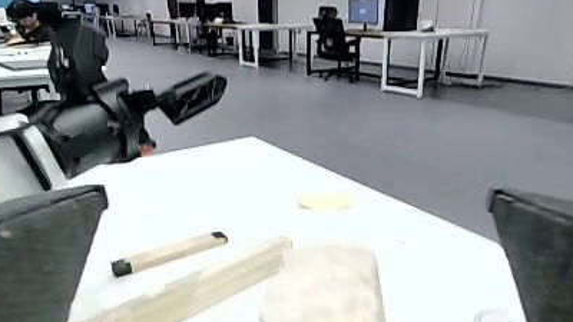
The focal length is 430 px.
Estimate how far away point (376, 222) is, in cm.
60.8
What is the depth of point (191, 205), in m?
0.654
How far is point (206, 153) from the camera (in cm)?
90.0
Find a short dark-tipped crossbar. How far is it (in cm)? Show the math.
Location: (169, 254)
Edges: (111, 271), (225, 235)
Span in the image = sqrt((225 - 111)^2 + (271 - 235)^2) = 120 px
Actual span: about 13.5 cm
Depth = focal length * actual span / span in the image = 430 * 13.5 / 120 = 48.4 cm
